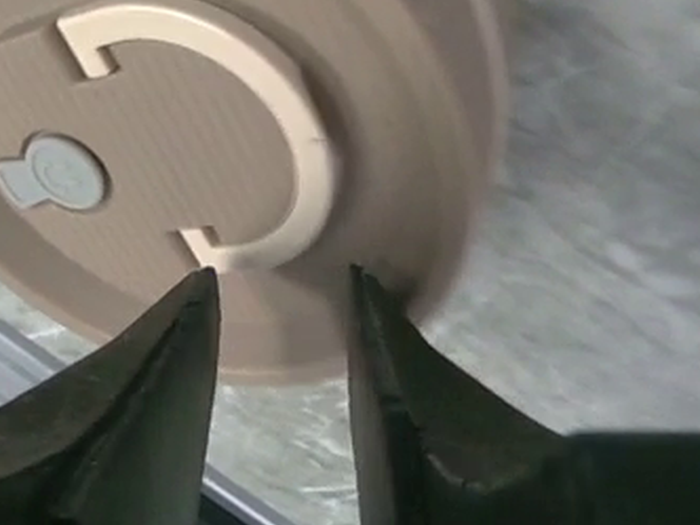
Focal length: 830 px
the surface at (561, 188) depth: 7.8 in
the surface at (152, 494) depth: 3.6 in
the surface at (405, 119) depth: 4.9 in
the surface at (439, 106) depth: 4.7 in
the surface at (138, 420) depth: 3.3 in
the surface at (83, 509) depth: 2.5 in
